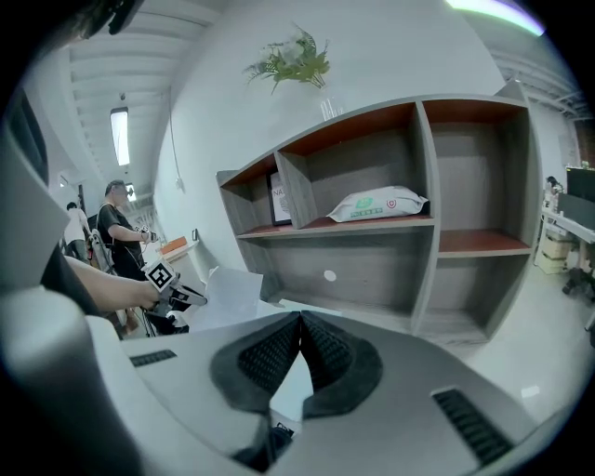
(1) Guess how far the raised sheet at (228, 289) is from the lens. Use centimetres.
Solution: 42.6 centimetres
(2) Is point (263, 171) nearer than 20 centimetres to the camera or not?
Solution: no
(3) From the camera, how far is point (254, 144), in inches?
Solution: 19.3 inches
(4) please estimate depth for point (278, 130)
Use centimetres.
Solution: 41.7 centimetres
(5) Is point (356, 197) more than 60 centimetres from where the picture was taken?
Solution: no
